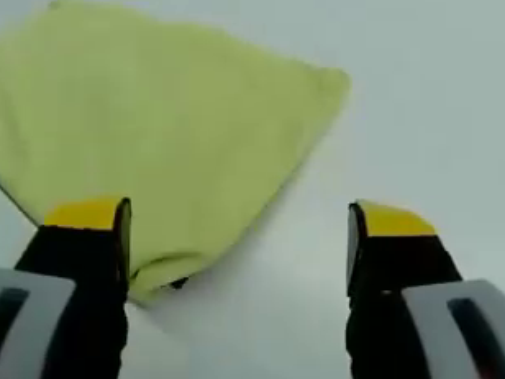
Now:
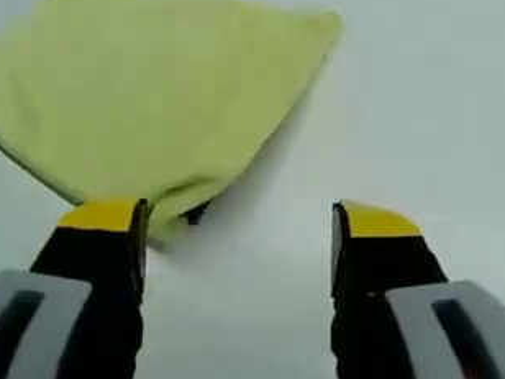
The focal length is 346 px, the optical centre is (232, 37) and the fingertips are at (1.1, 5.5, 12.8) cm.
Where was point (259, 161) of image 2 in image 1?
[251, 233]
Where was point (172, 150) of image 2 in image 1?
[162, 209]
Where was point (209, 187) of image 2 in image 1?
[194, 262]
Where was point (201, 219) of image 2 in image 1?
[187, 283]
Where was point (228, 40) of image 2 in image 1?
[229, 91]
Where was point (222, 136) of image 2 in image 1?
[214, 204]
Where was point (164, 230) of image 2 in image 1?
[146, 295]
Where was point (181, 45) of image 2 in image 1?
[179, 89]
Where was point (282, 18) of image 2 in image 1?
[288, 69]
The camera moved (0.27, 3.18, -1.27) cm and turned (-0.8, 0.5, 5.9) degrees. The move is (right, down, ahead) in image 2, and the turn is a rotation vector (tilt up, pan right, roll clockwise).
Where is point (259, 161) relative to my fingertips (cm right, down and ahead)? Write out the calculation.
Same point in image 1: (251, 233)
Lens distortion: too large to triangulate
Depth by eye ≈ 18.6 cm
Right of the camera ≈ 1.6 cm
Down from the camera ≈ 7.0 cm
Offset = (right, down, depth) − fingertips = (1.6, 7.0, 18.6) − (1.1, 5.5, 12.8) = (0.5, 1.5, 5.8) cm
Between the fingers? no
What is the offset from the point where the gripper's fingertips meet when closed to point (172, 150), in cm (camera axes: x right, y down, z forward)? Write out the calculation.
Same point in image 1: (162, 209)
Lens distortion: too large to triangulate
Depth by eye ≈ 18.5 cm
Right of the camera ≈ -3.3 cm
Down from the camera ≈ 6.3 cm
Offset = (right, down, depth) − fingertips = (-3.3, 6.3, 18.5) − (1.1, 5.5, 12.8) = (-4.4, 0.8, 5.7) cm
Between the fingers? no
